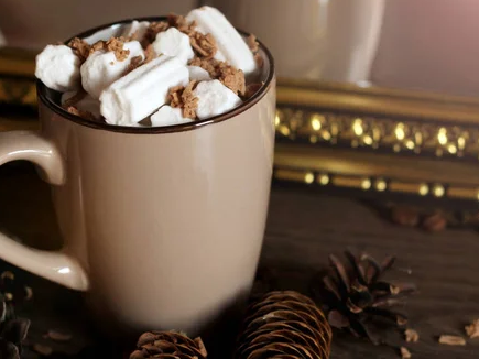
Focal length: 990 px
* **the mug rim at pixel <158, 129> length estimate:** 9 cm
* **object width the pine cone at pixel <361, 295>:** 4 cm
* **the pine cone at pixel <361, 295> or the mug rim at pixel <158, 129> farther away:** the pine cone
